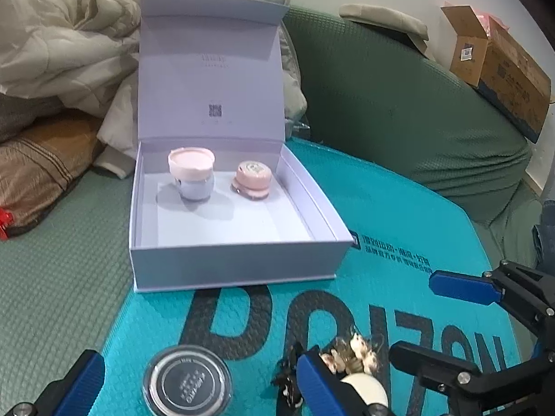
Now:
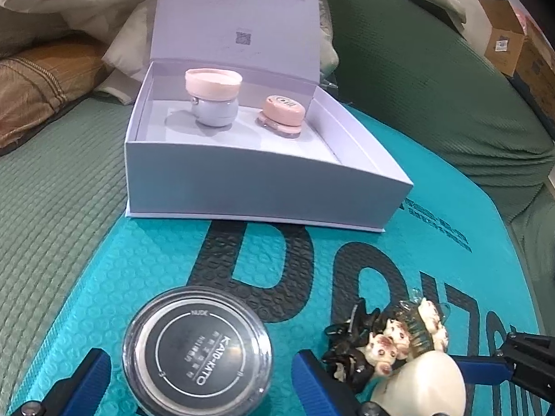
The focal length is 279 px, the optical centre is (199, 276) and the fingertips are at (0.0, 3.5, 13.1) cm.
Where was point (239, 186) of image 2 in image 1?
[210, 267]
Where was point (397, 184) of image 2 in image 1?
[340, 244]
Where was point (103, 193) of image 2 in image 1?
[115, 271]
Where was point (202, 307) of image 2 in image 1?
[188, 356]
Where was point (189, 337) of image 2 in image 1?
[181, 375]
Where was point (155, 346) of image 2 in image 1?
[161, 382]
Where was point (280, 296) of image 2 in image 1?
[245, 341]
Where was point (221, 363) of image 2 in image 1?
[200, 388]
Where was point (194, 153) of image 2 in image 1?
[179, 252]
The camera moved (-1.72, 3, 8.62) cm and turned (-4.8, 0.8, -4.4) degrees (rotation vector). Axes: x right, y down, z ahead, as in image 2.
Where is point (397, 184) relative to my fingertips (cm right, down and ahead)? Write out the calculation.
In image 1: (340, 244)
Lens distortion: too large to triangulate
Depth ≈ 17.4 cm
Right of the camera ≈ 16.1 cm
Down from the camera ≈ -7.4 cm
Offset = (right, down, depth) − fingertips = (16.1, -7.4, 17.4) − (0.0, 3.5, 13.1) = (16.1, -10.9, 4.3) cm
Between the fingers? no
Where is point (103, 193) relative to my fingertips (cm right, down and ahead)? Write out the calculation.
In image 1: (115, 271)
Lens distortion: too large to triangulate
Depth ≈ 21.4 cm
Right of the camera ≈ -7.9 cm
Down from the camera ≈ -6.8 cm
Offset = (right, down, depth) − fingertips = (-7.9, -6.8, 21.4) − (0.0, 3.5, 13.1) = (-7.9, -10.3, 8.3) cm
Between the fingers? no
